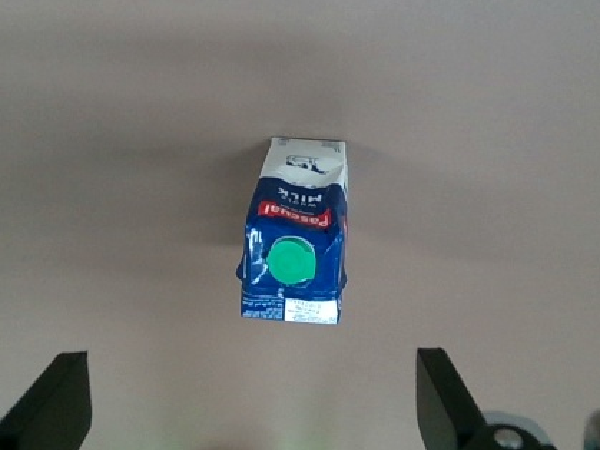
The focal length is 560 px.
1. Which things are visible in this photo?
The photo shows a milk carton on a plain pale surface and the two dark fingers of a gripper.
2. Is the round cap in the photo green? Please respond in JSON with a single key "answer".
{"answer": "yes"}
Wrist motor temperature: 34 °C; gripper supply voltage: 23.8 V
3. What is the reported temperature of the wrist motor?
34 °C
4. Tell me which way, left or right, the TCP should go for the milk near (294, 234).
Right
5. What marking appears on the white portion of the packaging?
A small dark drawing of a cow appears on the white portion.
